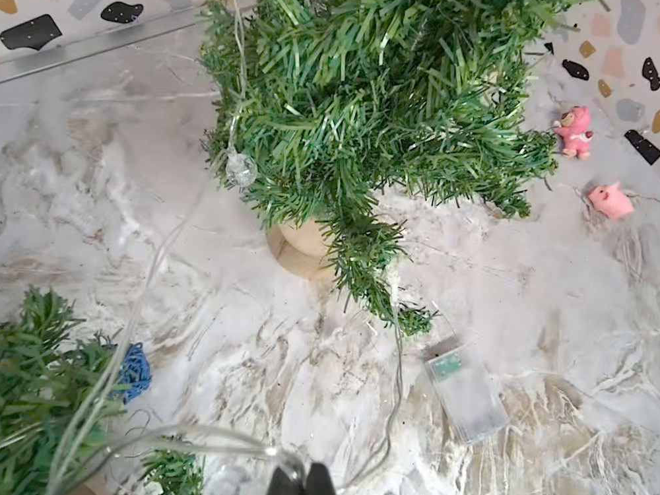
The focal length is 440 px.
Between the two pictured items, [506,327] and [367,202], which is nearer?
[367,202]

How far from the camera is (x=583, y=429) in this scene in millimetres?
469

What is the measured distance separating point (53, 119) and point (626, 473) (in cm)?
66.4

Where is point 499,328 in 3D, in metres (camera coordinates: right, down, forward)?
(0.179, 0.080, 0.486)

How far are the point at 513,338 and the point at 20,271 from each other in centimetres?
48.2

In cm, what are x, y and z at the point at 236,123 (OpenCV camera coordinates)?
(-4.9, -5.9, 22.4)

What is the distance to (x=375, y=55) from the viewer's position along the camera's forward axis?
228 mm

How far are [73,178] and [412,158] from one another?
0.329 m

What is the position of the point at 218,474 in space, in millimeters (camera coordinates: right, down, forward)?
(-92, 172, 362)

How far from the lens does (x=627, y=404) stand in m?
0.496

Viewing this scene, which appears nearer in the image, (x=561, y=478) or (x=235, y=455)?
(x=235, y=455)

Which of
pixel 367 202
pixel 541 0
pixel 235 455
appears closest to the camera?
pixel 541 0

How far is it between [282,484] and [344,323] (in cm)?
35.8

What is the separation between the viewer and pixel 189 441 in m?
0.362

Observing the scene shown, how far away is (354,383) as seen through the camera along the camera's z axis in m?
0.420

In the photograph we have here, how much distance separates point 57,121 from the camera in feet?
1.418

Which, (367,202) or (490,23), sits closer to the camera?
(490,23)

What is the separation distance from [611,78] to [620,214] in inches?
8.68

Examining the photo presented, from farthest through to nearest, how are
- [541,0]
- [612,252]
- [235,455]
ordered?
[612,252] > [235,455] > [541,0]

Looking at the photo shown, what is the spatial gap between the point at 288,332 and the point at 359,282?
0.148 m

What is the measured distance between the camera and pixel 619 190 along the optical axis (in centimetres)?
61.2

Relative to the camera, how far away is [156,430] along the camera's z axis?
0.359 m

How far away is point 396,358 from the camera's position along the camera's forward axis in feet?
1.450
